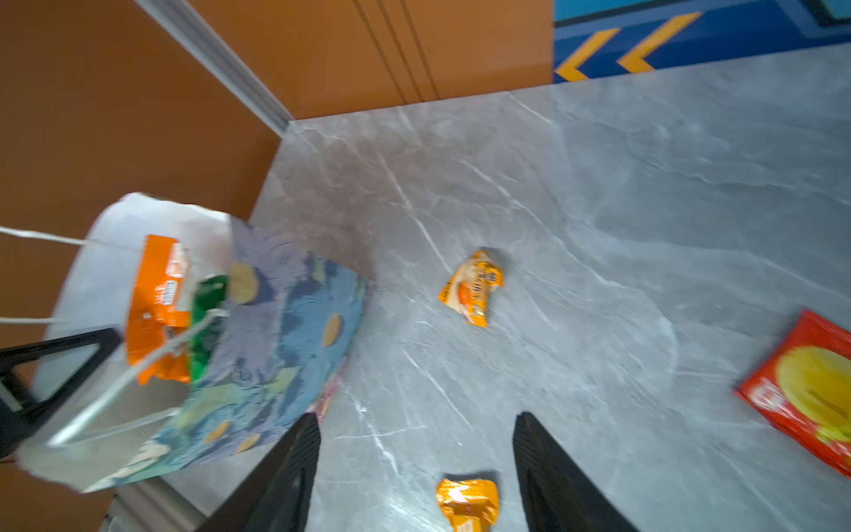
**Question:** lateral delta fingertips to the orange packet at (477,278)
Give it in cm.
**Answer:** For the orange packet at (477,278): 7.5 centimeters to the right.

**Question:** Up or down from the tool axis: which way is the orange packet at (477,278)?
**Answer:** In the end effector's frame, the vertical direction toward the orange packet at (477,278) is down.

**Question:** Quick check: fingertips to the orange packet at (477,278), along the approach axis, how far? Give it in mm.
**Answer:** Approx. 268 millimeters.

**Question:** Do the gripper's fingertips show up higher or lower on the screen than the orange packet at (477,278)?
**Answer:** In the photo, the gripper's fingertips appear lower than the orange packet at (477,278).

